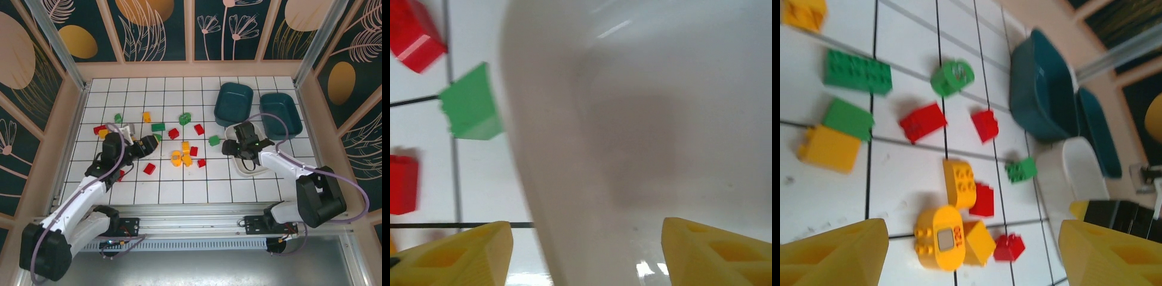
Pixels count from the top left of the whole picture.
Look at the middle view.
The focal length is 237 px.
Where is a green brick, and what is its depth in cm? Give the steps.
Position in the image: (470, 110)
Edges: (462, 77), (477, 140)
Apparent size = sqrt((477 - 462)^2 + (140 - 77)^2) = 65 px
Real size ≈ 4.0 cm
Depth = focal length * real size / apparent size = 237 * 4.0 / 65 = 14.6 cm
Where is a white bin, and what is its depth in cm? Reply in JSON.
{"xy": [629, 119], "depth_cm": 14.5}
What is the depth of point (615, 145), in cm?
14.7
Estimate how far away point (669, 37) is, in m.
0.14
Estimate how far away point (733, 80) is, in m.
0.13
